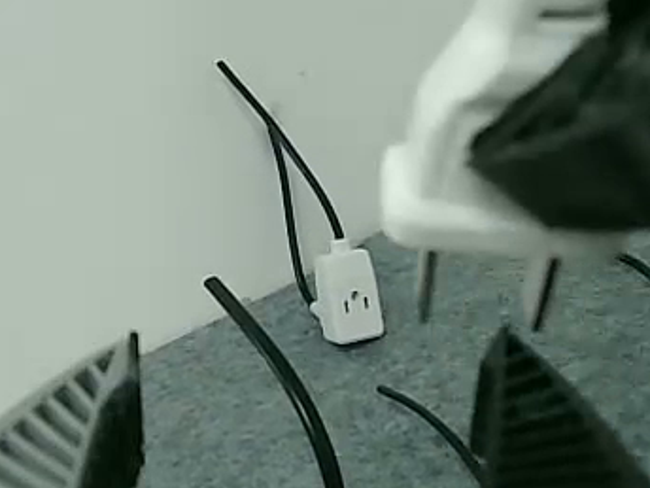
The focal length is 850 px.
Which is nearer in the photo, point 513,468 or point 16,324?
point 513,468

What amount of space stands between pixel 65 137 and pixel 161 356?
0.491 feet

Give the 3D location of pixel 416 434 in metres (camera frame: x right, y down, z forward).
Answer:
(0.043, 0.089, 0.415)

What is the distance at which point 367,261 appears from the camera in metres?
0.489

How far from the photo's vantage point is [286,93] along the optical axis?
54.2 centimetres

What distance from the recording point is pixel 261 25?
0.519 meters

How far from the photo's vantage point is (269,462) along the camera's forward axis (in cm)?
41.7

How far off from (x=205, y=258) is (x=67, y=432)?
1.457 feet

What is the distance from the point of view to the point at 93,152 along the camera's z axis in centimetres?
48.6

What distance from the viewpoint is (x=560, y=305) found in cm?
48.3

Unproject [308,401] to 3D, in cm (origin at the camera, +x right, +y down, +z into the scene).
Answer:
(-0.5, 4.4, 24.2)

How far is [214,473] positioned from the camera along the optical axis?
41.9cm

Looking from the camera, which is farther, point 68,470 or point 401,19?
point 401,19

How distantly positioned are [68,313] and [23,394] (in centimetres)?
5.6

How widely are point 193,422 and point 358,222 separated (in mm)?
201

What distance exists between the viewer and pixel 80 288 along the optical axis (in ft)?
1.659

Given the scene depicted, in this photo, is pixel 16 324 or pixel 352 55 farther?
pixel 352 55

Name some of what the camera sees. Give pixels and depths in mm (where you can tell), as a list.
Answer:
- white outlet socket [350, 292]: 483 mm
- white two-prong plug [482, 114]
